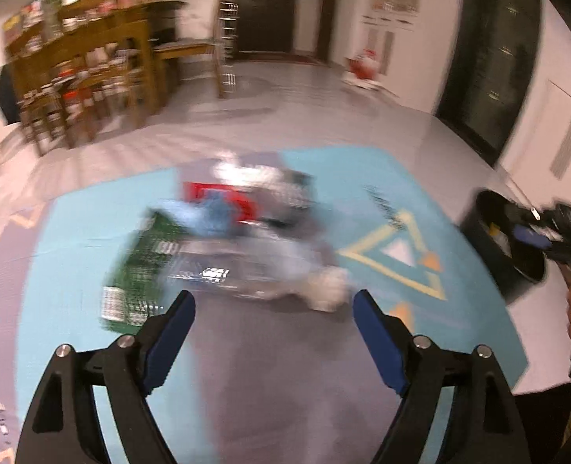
the green packet at (138, 268) depth from viewpoint = 0.189 metres
camera-to-spot at (414, 49) distance = 1.396 metres
closer to viewer the spot at (231, 27) vs the grey tiled floor at (283, 107) = the grey tiled floor at (283, 107)
camera proximity the spot at (88, 213) vs the blue mat at (87, 292) = the blue mat at (87, 292)
farther from camera (the spot at (353, 207) vs the spot at (126, 312)) = the spot at (353, 207)
Euclidean the spot at (414, 49)–the green packet at (138, 268) = 2.363 metres
the spot at (98, 213) camera depth = 0.257 metres
